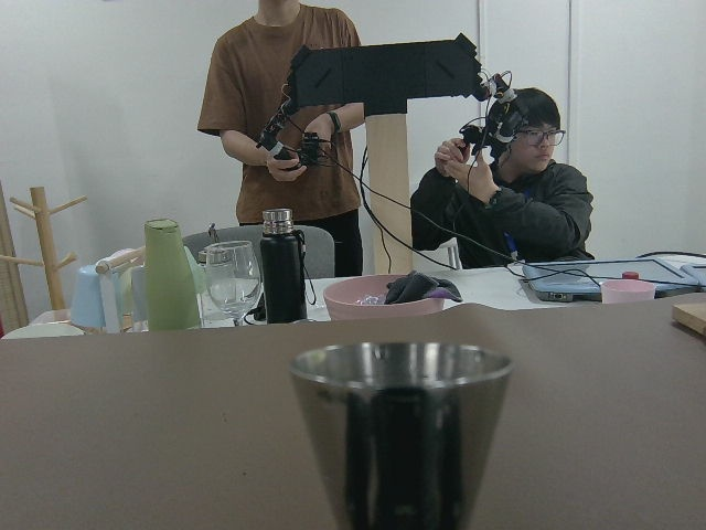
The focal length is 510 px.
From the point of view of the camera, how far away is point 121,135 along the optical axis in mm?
2482

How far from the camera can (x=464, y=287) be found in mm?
1165

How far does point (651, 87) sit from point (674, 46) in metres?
0.21

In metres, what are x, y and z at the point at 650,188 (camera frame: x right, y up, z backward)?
(1.493, 0.401, -2.577)

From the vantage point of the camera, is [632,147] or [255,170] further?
[632,147]

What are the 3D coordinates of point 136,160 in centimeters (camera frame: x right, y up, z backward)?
(-106.3, 52.5, -250.7)

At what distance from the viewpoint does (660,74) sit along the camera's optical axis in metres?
2.47

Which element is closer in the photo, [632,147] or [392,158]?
[392,158]

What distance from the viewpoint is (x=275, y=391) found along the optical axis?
46.2cm

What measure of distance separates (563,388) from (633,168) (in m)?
2.53

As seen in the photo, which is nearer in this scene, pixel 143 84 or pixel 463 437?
pixel 463 437

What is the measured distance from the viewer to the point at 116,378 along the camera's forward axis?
515 millimetres

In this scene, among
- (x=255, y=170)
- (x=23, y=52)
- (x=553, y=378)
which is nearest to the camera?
(x=553, y=378)

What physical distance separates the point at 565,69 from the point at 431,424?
2696 millimetres

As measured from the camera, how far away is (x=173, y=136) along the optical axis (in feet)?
8.15

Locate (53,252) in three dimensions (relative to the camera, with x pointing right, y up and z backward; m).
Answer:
(-0.609, 0.032, -1.038)

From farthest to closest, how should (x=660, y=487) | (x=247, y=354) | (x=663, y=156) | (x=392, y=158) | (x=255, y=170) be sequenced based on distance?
(x=663, y=156) → (x=255, y=170) → (x=392, y=158) → (x=247, y=354) → (x=660, y=487)

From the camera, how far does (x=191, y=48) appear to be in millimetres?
2409

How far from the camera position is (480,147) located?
129.1 centimetres

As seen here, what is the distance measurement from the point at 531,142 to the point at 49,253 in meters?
1.27

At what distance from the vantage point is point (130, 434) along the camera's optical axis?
40.4cm

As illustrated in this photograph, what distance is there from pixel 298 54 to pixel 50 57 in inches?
73.74

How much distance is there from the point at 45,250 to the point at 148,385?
2.277 ft
